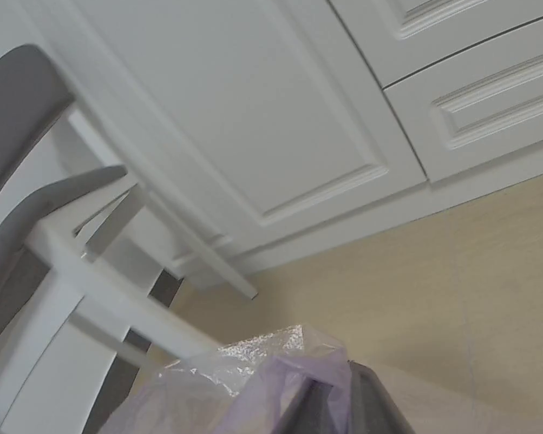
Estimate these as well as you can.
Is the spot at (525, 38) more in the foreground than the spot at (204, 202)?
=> yes
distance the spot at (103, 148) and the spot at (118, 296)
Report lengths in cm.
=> Estimated: 39.7 cm.
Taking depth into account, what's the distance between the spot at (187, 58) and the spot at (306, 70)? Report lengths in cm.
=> Looks like 18.9 cm.
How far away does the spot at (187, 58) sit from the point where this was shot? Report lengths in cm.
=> That's 40.8 cm.
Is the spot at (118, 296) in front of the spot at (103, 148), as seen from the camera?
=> yes
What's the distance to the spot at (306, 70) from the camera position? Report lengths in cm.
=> About 36.7 cm.
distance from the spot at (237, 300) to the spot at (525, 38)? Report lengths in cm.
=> Around 80.1 cm.
